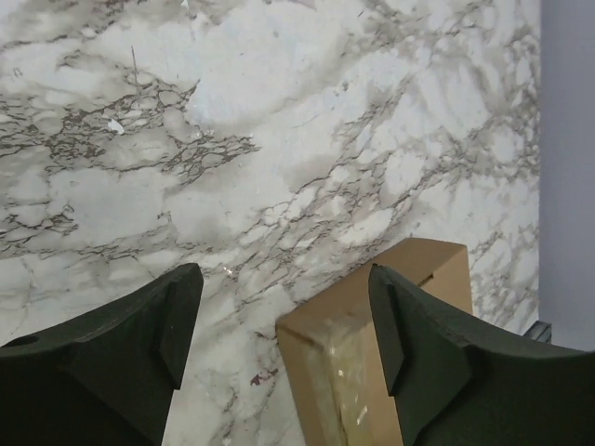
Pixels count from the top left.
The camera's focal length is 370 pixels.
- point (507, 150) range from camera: 52.1 cm
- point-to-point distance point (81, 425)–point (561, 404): 8.1 cm
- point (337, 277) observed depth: 31.7 cm
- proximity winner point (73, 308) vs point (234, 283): Point (73, 308)
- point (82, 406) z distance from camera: 6.9 cm
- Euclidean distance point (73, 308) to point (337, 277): 19.7 cm
